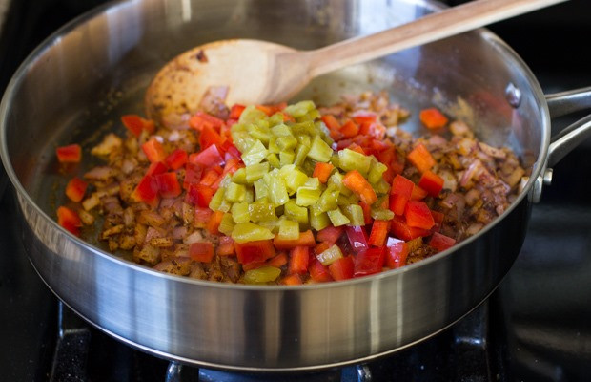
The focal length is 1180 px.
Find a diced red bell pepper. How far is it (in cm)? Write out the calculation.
Position in the image: (295, 243)
Endpoints: (274, 244), (315, 239)
Size in pixels = √((315 - 274)² + (244 - 239)²) = 41 px
True size ≈ 2.0 cm
Distance = focal length × true size / size in pixels = 1180 × 2.0 / 41 = 57.6 cm
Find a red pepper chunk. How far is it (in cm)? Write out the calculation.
Position in the image: (254, 251)
Endpoints: (236, 253), (274, 248)
Size in pixels = √((274 - 236)² + (253 - 248)²) = 38 px
True size ≈ 1.8 cm
Distance = focal length × true size / size in pixels = 1180 × 1.8 / 38 = 55.9 cm
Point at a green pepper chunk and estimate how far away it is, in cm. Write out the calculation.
Position in the image: (250, 232)
Endpoints: (232, 231), (274, 235)
Size in pixels = √((274 - 232)² + (235 - 231)²) = 42 px
True size ≈ 2.1 cm
Distance = focal length × true size / size in pixels = 1180 × 2.1 / 42 = 59.0 cm
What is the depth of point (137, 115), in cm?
71.3
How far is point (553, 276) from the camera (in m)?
0.621
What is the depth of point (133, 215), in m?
0.632
